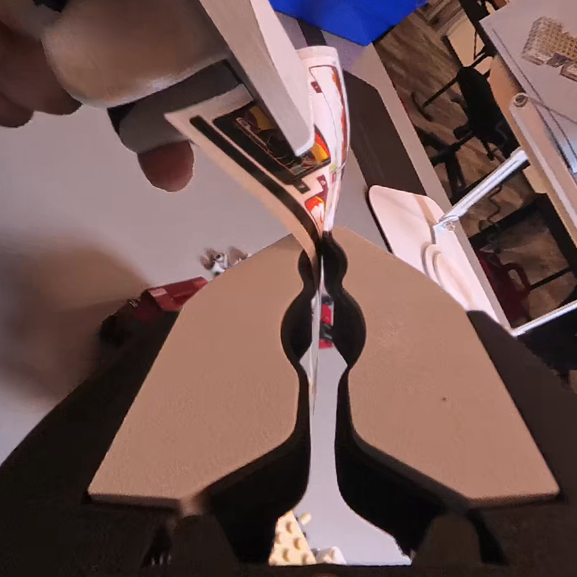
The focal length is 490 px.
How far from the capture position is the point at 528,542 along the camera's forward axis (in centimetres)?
5.8

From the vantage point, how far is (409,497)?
0.222ft

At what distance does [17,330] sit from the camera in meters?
0.212

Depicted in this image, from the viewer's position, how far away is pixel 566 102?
37.5 cm

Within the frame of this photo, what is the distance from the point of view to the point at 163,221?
0.290 m

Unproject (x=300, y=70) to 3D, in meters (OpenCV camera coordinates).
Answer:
(0.004, -0.058, 0.127)

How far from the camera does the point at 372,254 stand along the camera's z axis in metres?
0.112

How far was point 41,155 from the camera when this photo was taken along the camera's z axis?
10.08 inches

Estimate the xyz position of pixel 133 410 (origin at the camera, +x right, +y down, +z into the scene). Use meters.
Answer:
(-0.023, 0.018, 0.078)

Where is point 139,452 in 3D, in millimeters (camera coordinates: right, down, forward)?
(-20, 23, 72)

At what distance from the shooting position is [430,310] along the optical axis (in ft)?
0.310

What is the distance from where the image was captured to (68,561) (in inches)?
2.39
